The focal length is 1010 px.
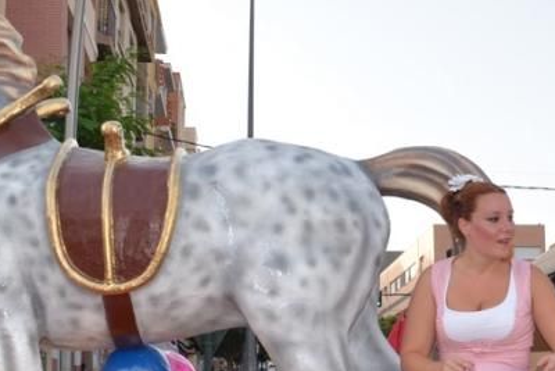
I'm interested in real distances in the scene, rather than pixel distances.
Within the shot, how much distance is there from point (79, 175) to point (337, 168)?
0.80m

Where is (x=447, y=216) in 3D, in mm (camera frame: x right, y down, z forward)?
(544, 97, 3192)

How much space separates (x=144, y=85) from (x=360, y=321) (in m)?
26.1

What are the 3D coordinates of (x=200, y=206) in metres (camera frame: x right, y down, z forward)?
(-0.23, 0.07, 3.14)

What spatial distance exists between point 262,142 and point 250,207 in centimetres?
28

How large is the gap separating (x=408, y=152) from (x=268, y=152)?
486mm

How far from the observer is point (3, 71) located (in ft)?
11.2

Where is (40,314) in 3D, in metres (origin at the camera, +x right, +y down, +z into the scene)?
(-0.72, 0.40, 3.14)

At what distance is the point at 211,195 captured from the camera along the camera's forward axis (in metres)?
3.16

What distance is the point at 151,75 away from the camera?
109 feet

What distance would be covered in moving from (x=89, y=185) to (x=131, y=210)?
15cm

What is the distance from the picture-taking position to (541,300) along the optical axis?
9.94 ft

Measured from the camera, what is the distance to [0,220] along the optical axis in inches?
123

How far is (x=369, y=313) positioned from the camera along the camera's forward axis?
3.46 metres

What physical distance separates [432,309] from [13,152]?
4.61 ft

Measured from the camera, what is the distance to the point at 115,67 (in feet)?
36.9

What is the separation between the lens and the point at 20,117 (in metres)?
3.37

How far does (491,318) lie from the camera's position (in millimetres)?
2996
